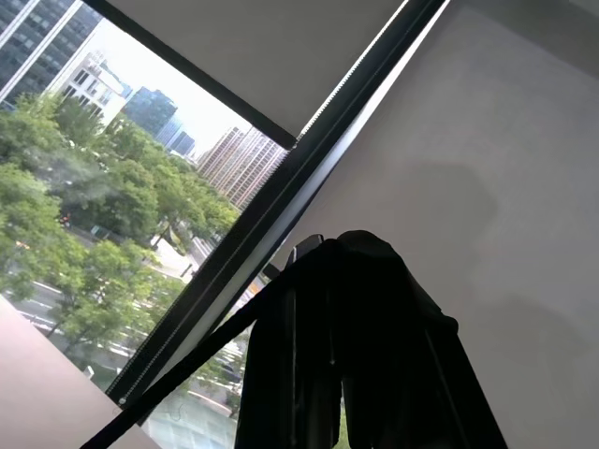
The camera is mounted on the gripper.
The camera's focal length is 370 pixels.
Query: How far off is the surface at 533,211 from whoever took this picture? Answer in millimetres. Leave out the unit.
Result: 679
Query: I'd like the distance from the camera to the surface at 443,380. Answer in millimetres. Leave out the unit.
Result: 59
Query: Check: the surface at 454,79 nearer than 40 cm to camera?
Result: nope
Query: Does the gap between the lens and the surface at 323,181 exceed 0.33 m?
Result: yep
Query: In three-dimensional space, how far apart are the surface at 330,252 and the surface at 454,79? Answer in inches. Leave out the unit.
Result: 31.4
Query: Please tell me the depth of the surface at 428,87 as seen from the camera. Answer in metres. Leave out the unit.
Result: 0.755
